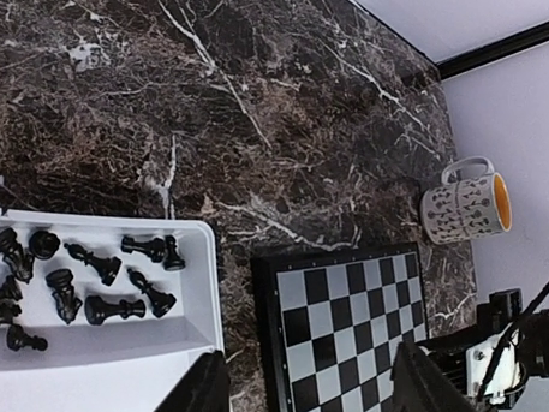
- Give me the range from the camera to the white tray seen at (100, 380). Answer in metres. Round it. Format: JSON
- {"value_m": 0.21}
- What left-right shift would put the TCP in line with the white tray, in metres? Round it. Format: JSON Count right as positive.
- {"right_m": -0.13}
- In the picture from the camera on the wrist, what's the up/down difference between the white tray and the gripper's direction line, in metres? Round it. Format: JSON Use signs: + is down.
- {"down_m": 0.13}
